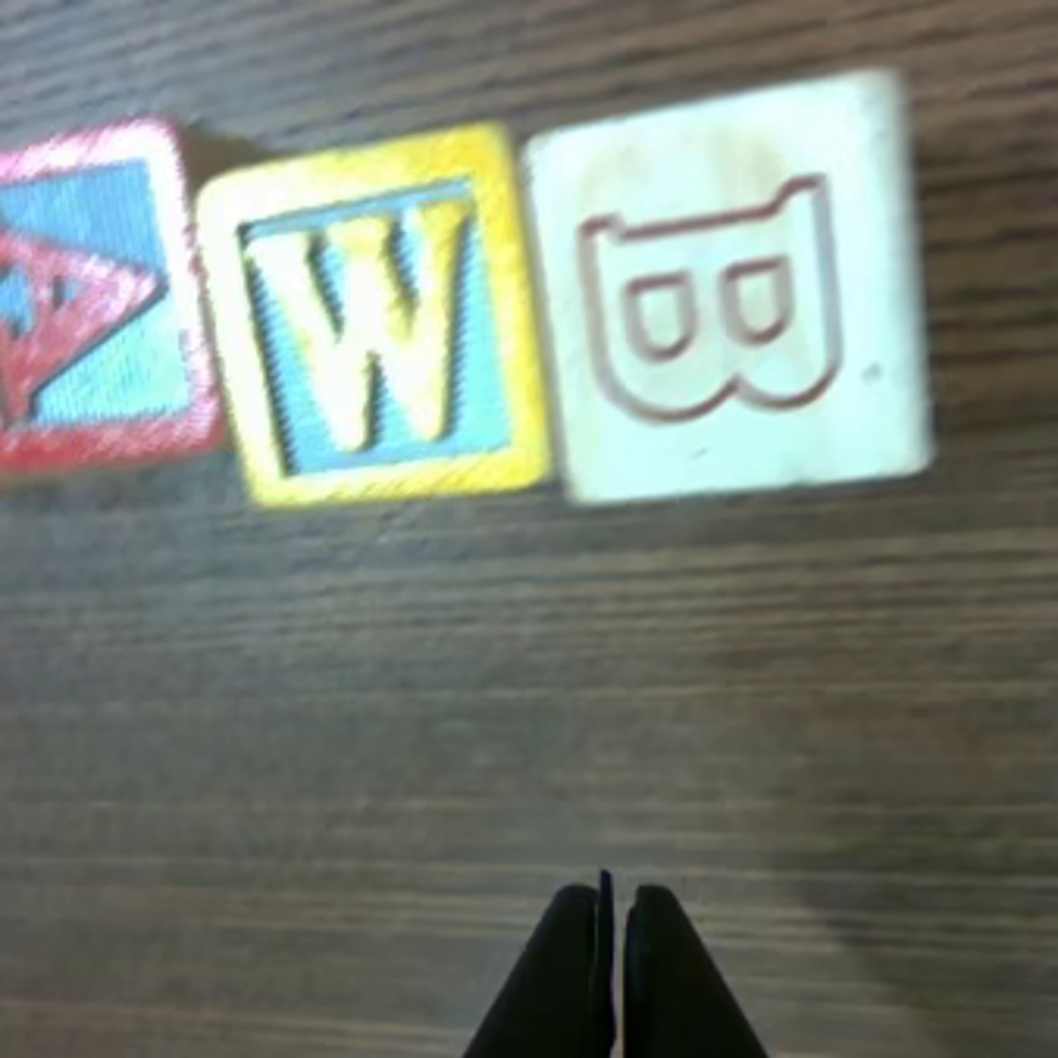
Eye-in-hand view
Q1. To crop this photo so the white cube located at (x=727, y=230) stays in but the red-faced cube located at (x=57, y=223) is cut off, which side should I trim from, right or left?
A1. Left.

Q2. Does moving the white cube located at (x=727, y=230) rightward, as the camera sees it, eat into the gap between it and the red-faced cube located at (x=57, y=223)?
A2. No.

